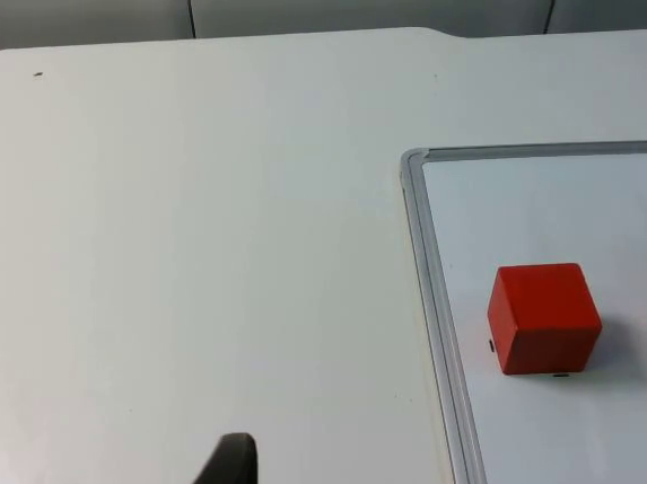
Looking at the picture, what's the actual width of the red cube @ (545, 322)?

70 mm

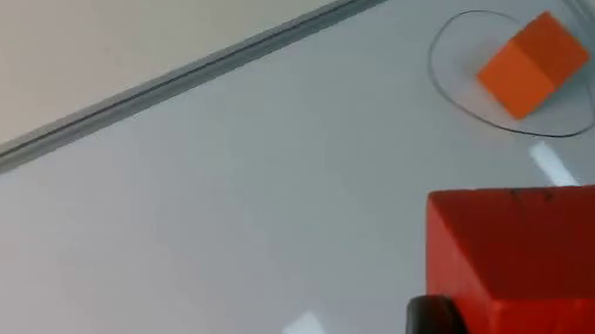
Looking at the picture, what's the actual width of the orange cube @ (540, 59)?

49 mm

